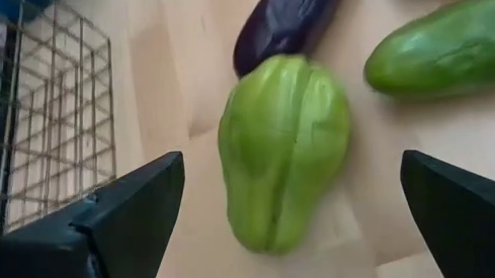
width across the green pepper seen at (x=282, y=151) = 6.7 cm
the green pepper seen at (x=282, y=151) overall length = 9.6 cm
